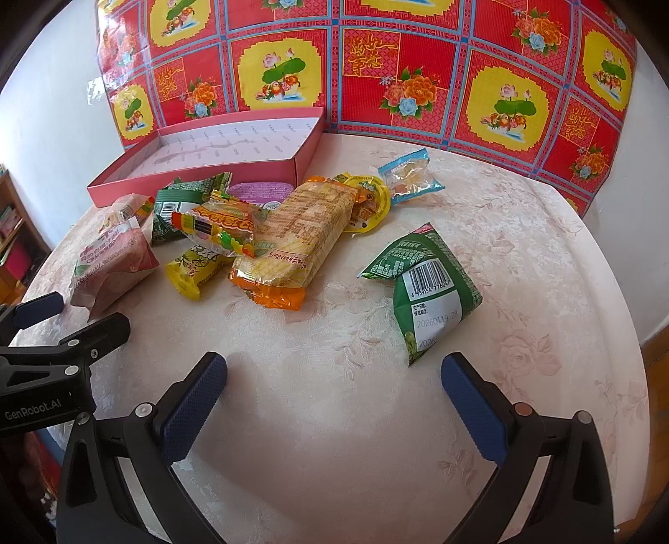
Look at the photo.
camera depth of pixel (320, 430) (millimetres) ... 95
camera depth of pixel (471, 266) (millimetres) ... 154
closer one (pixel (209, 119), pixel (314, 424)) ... pixel (314, 424)
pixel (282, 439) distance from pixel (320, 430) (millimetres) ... 17
